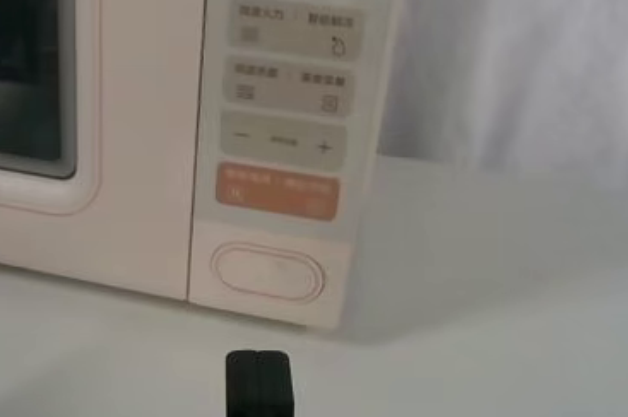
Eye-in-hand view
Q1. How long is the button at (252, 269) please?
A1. I'd put the button at (252, 269) at 5.8 centimeters.

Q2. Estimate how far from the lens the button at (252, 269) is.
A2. About 34.1 centimeters from the camera.

